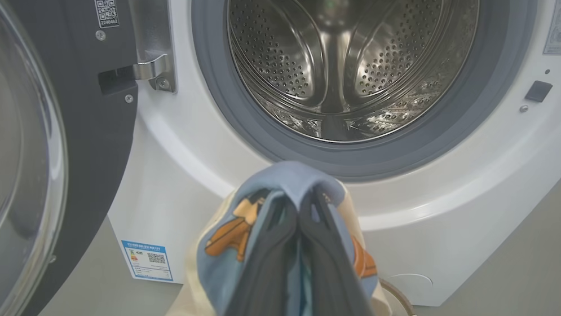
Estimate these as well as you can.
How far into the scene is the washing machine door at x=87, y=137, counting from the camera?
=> About 21.9 cm.
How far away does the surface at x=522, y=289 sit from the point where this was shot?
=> About 57.7 cm.
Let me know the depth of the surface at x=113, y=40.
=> About 21.2 cm.
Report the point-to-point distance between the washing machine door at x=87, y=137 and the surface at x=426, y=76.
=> About 57.2 cm.
